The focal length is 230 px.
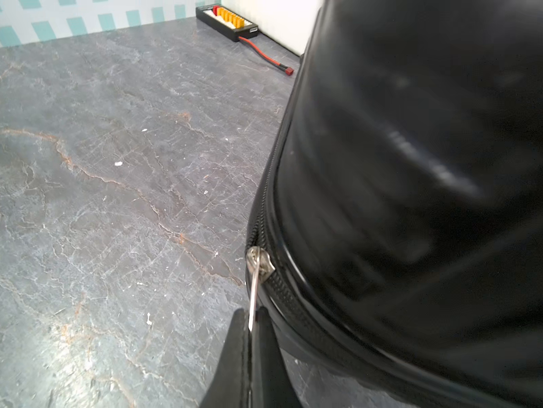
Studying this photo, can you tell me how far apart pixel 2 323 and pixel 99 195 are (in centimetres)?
11.6

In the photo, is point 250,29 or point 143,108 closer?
point 143,108

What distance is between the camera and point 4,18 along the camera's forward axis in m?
0.325

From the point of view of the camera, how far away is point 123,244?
0.654 feet

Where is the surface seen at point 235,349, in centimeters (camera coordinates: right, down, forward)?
(-1.2, 4.4, 7.4)

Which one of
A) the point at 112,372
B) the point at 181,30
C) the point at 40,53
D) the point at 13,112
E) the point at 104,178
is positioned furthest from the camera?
the point at 181,30

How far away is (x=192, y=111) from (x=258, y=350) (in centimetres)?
31.9

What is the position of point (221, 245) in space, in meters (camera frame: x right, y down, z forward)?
(-0.049, 0.037, 0.217)

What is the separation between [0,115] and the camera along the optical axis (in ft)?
0.828

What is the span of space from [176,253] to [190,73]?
30.9 centimetres

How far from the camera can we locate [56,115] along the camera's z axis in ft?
0.884

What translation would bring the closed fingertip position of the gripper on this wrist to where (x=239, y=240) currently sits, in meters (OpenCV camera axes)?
(-0.024, -0.016, 0.128)

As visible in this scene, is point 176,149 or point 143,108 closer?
point 176,149

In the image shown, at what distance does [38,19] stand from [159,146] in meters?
0.359

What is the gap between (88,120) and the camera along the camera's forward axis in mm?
274

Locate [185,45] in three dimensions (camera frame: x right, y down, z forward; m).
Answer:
(-0.172, -0.292, 0.430)

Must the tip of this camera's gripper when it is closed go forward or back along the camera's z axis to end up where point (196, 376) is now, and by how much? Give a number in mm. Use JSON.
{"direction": "forward", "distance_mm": 64}

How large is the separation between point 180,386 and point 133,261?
99 mm

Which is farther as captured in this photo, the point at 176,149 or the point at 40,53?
the point at 40,53

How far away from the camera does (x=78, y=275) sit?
0.178 metres

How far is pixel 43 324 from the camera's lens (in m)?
0.156

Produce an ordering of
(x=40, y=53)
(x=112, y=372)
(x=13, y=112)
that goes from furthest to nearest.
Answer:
(x=40, y=53) → (x=13, y=112) → (x=112, y=372)

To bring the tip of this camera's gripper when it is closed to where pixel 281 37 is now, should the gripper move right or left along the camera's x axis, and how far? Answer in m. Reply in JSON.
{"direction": "right", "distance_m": 0.027}

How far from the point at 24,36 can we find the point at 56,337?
0.489m

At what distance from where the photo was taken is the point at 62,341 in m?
0.153

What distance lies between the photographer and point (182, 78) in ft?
1.192

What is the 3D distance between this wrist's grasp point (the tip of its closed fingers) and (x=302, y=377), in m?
0.109
